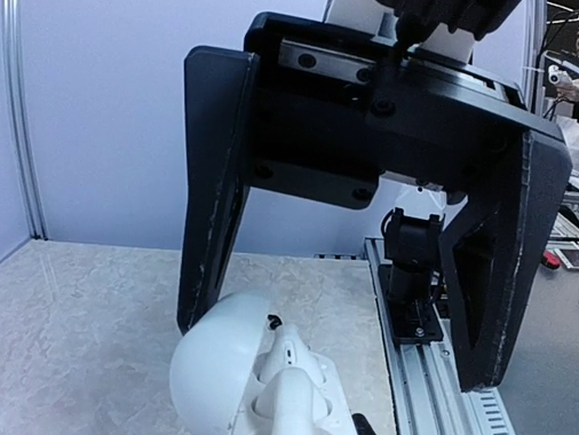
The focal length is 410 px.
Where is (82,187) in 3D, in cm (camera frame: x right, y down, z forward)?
(-43.9, -6.7, 78.5)

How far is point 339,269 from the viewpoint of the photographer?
0.679 metres

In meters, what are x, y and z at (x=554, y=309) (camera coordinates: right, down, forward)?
(0.426, 0.144, 0.542)

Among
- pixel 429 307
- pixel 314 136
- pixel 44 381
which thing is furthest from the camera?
pixel 429 307

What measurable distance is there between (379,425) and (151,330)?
31.8 cm

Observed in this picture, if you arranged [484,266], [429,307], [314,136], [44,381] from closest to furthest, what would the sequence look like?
[484,266] → [314,136] → [44,381] → [429,307]

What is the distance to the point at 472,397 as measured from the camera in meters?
0.396

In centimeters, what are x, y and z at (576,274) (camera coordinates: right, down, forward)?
(55.2, 10.4, 63.8)

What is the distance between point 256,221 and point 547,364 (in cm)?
56.7

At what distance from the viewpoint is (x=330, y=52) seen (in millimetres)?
123

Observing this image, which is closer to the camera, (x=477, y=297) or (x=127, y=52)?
(x=477, y=297)

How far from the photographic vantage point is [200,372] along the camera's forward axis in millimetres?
71

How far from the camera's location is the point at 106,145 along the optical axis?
29.42 inches

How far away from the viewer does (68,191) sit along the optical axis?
79.2cm

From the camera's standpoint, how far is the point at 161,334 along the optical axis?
1.655ft

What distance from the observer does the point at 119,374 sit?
0.427 m

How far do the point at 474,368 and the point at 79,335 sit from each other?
1.730 feet

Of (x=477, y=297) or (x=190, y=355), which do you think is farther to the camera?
(x=477, y=297)

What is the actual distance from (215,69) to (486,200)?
93 millimetres

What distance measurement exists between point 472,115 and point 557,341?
1.728 ft

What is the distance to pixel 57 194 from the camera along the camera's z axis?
2.612ft

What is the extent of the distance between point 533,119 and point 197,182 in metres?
0.105

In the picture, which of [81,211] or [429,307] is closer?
[429,307]
